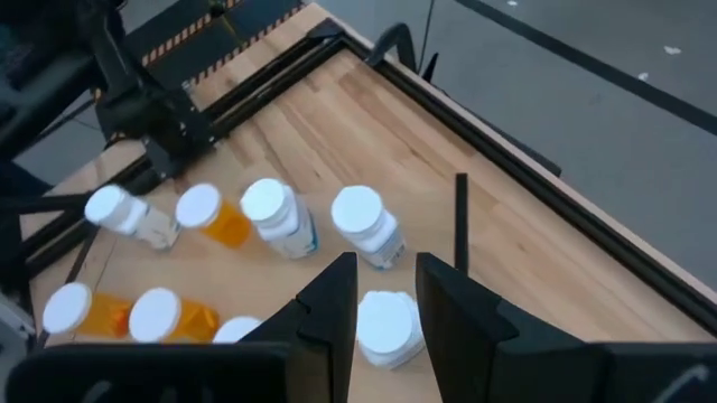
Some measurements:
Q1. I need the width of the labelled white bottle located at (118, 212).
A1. About 37mm.

